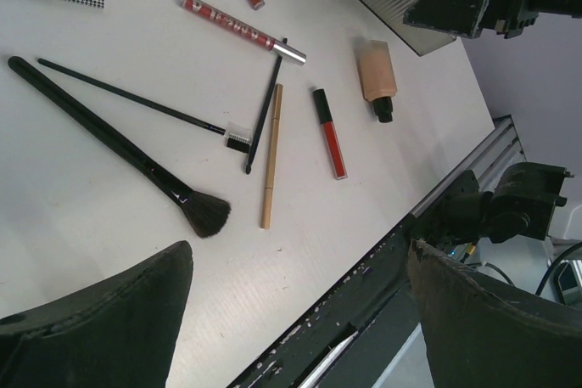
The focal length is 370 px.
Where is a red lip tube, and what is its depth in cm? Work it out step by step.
Pixel: (330, 134)
Opposite edges: (317, 89), (341, 178)
Span in pixels = √((341 − 317)² + (178 − 89)²) = 92 px
Real span ≈ 10.4 cm
Depth = focal length × real span / span in pixels = 370 × 10.4 / 92 = 41.8 cm
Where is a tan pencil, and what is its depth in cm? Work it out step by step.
Pixel: (271, 161)
Opposite edges: (265, 228), (278, 84)
Span in pixels = √((278 − 265)² + (228 − 84)²) = 145 px
Real span ≈ 15.2 cm
Depth = focal length × real span / span in pixels = 370 × 15.2 / 145 = 38.8 cm
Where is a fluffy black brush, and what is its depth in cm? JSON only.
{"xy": [111, 140], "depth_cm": 27.8}
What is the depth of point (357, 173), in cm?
44.0
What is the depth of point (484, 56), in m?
0.680
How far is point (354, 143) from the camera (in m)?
0.444
